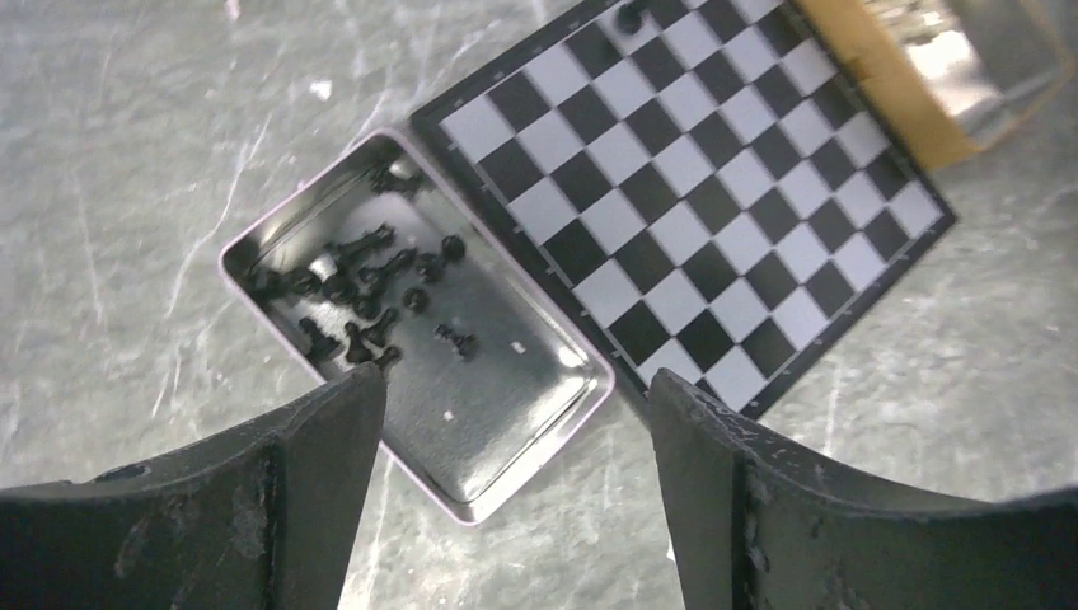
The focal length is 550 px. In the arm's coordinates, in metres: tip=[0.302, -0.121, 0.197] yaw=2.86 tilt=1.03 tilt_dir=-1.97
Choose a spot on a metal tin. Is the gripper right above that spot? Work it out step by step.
Metal tin: at (484, 413)
Where the gripper would land: (464, 377)
Offset right in the image ≈ 0.013 m
Offset up in the image ≈ -0.021 m
Image right, in the arm's axes = (cos(yaw), sin(yaw)) = (cos(2.86), sin(2.86)) = (-0.961, 0.278)
Image up, in the arm's axes = (-sin(yaw), cos(yaw)) = (-0.278, -0.961)
Move = offset right × image right + offset up × image up = 0.013 × (-0.961, 0.278) + (-0.021) × (-0.278, -0.961) = (-0.007, 0.024) m
Goal = tip + move = (0.302, -0.121) + (-0.007, 0.024) = (0.295, -0.097) m
Distance to move = √((-0.007)² + 0.024²) = 0.025 m
Lined up (within 0.02 m)? 0.025 ≥ 0.02, so no
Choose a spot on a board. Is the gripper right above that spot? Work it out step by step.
Board: at (694, 183)
Where the gripper would land: (464, 377)
Offset right in the image ≈ 0.145 m
Offset up in the image ≈ 0.128 m
Image right, in the arm's axes = (cos(yaw), sin(yaw)) = (cos(2.86), sin(2.86)) = (-0.961, 0.278)
Image up, in the arm's axes = (-sin(yaw), cos(yaw)) = (-0.278, -0.961)
Move = offset right × image right + offset up × image up = 0.145 × (-0.961, 0.278) + 0.128 × (-0.278, -0.961) = (-0.175, -0.083) m
Goal = tip + move = (0.302, -0.121) + (-0.175, -0.083) = (0.127, -0.204) m
Distance to move = √((-0.175)² + (-0.083)²) = 0.194 m
Lined up (within 0.02 m)? 0.194 ≥ 0.02, so no
